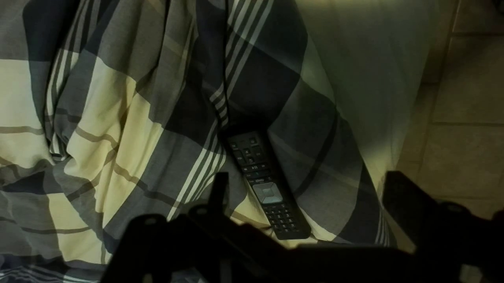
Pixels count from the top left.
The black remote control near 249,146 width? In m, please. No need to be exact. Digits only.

0.05

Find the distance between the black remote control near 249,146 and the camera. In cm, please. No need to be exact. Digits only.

34

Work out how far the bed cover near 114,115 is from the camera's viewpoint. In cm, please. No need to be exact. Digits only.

31

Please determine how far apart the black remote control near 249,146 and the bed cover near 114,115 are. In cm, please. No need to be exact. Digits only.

15

